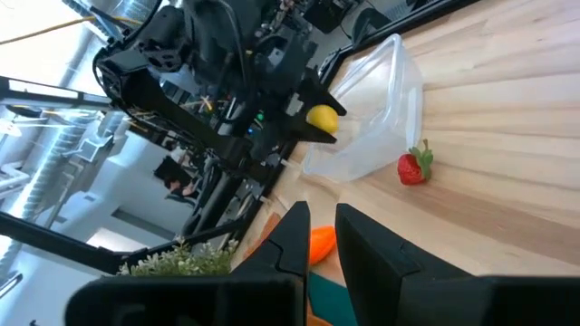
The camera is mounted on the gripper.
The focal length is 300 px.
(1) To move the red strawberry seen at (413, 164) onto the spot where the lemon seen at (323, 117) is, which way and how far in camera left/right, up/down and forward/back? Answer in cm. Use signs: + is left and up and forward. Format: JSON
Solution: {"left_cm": 8.3, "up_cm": 6.1, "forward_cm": 7.8}
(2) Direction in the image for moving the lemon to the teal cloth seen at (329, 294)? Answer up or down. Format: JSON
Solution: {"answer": "down"}
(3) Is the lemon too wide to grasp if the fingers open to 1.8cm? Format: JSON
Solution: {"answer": true}
